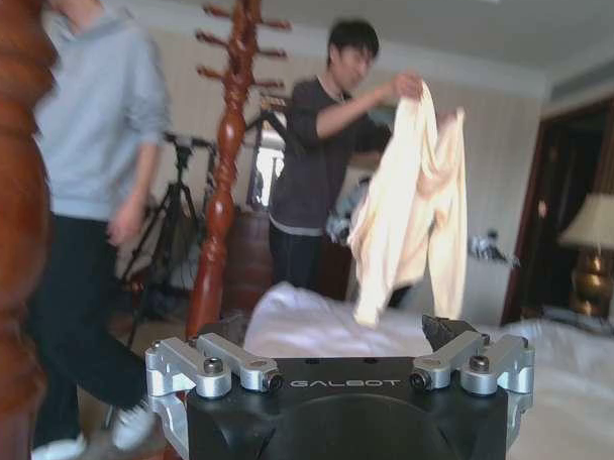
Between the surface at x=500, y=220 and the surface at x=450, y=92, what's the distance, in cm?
128.4
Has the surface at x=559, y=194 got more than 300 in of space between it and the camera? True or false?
false
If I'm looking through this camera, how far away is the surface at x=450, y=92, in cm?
359.9
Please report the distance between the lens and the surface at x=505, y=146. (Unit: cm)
366.6
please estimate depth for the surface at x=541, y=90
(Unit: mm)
3630
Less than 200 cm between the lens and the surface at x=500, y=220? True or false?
false
